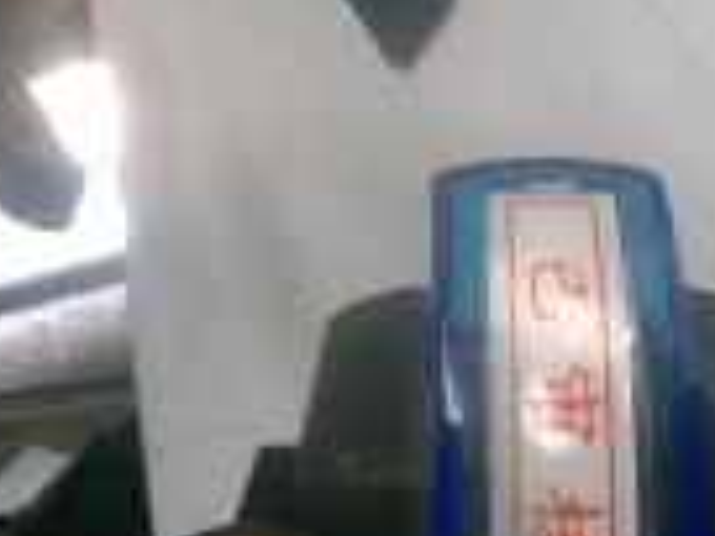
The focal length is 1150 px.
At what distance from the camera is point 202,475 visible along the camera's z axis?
12.04 inches

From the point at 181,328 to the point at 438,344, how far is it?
25.7 centimetres

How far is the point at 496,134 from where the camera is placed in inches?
14.90

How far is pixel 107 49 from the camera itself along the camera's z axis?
1.469 feet

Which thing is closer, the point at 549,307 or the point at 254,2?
the point at 549,307

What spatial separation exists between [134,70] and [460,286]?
1.178 feet

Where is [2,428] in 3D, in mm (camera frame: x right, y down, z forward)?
(-364, 167, 1203)

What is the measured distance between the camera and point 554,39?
0.41 m

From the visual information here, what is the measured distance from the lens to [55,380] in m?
1.24

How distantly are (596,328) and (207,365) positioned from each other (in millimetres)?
249

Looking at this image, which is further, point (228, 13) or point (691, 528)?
point (228, 13)

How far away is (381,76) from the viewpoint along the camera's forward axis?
1.341 ft

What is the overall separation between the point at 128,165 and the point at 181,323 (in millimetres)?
79

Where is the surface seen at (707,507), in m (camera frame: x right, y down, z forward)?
(0.027, 0.018, 0.084)

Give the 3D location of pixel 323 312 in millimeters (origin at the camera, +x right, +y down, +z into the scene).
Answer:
(-9, 13, 338)

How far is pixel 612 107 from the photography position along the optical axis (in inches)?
14.83

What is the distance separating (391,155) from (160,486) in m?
0.14

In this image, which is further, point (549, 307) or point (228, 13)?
point (228, 13)

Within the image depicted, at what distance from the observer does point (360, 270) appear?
34.6 centimetres

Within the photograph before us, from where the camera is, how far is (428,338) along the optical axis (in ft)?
0.31
